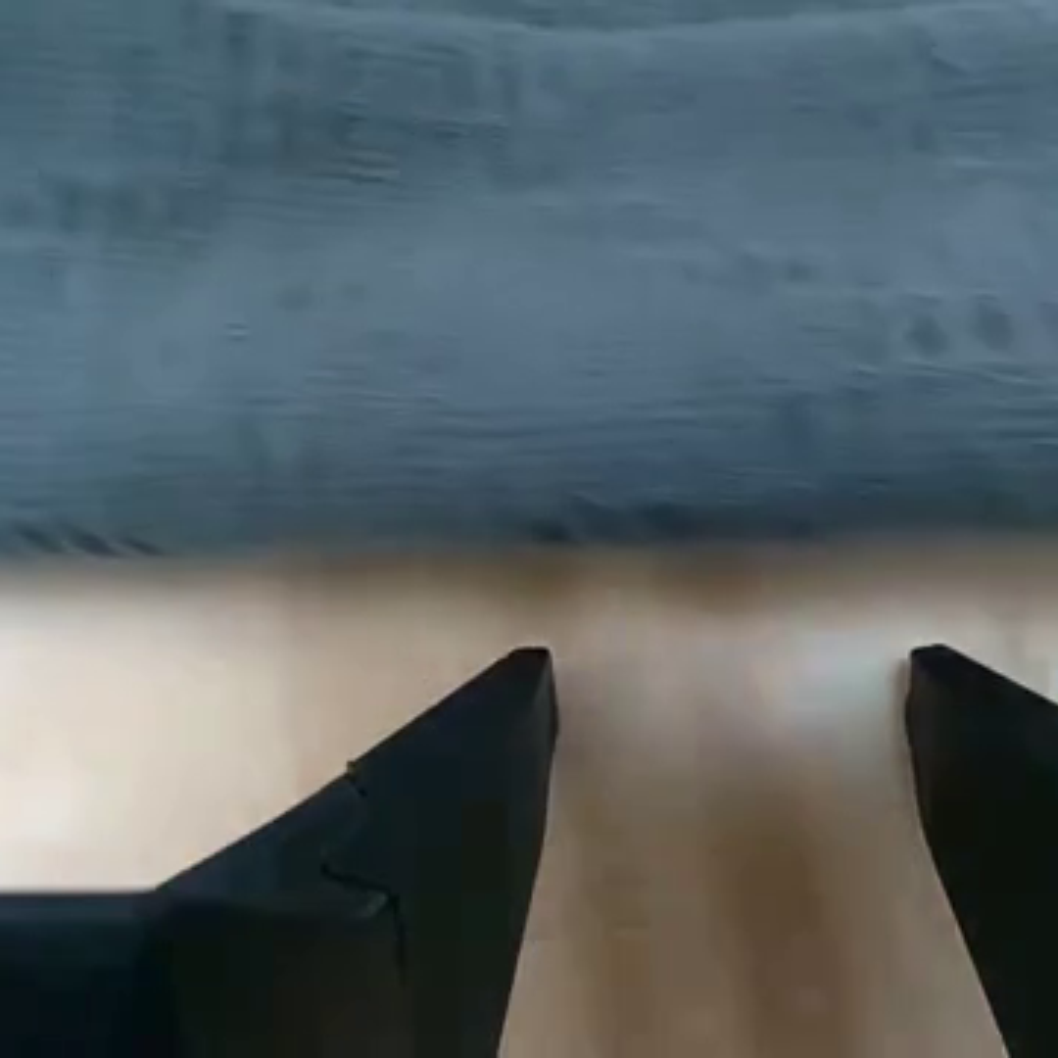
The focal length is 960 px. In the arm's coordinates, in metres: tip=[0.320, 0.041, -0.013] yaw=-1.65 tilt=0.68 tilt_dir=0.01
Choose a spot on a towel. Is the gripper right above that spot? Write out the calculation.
Towel: at (650, 265)
Spot straight below the gripper: (742, 694)
Offset right in the image: about -0.010 m
Offset up in the image: about 0.051 m
Image right, in the arm's axes = (cos(yaw), sin(yaw)) = (cos(-1.65), sin(-1.65)) = (-0.079, -0.997)
Image up, in the arm's axes = (-sin(yaw), cos(yaw)) = (0.997, -0.079)
Move = offset right * image right + offset up * image up = -0.010 * (-0.079, -0.997) + 0.051 * (0.997, -0.079) = (0.052, 0.006) m
New position = tip + move = (0.320, 0.041) + (0.052, 0.006) = (0.372, 0.047) m
Length of the move = sqrt(0.052^2 + 0.006^2) = 0.052 m
Lined up (within 0.02 m)? 0.052 >= 0.02, so no
